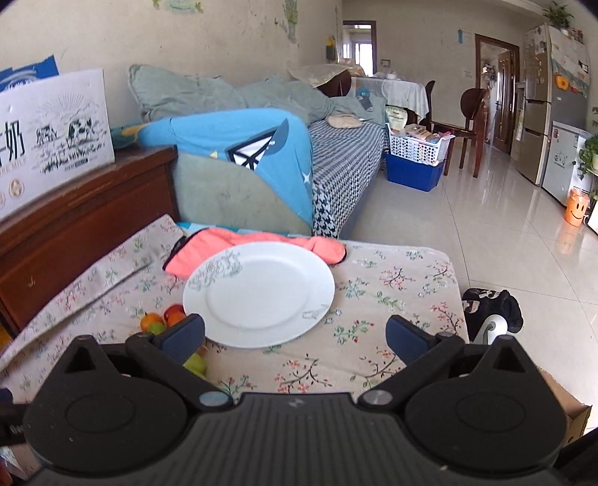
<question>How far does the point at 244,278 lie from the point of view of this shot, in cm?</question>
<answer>~39.8 centimeters</answer>
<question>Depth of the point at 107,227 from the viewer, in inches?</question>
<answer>~16.6 inches</answer>
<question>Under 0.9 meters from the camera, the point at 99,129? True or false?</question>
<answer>True</answer>
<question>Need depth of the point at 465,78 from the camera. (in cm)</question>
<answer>~322.5 centimeters</answer>
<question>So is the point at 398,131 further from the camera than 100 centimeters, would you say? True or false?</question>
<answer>True</answer>
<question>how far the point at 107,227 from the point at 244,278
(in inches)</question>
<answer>~11.0 inches</answer>
